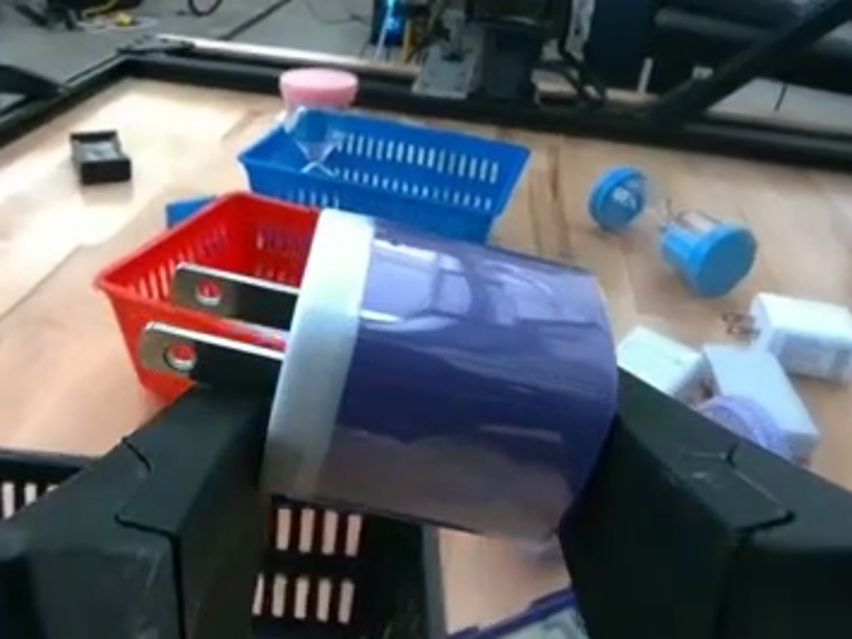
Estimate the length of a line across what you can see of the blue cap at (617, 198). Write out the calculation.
True span ≈ 4.1 cm
Edge pixels: (595, 221), (641, 175)
Span in pixels = √((641 - 595)² + (221 - 175)²) = 65 px
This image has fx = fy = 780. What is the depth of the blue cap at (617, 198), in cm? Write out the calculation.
Depth = focal length × true span / span in pixels = 780 × 4.1 / 65 = 49.2 cm
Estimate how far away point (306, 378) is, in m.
0.080
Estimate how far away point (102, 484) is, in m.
0.065
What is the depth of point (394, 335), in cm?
8.0
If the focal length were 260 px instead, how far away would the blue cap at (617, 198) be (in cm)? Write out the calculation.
Depth = focal length × true span / span in pixels = 260 × 4.1 / 65 = 16.4 cm
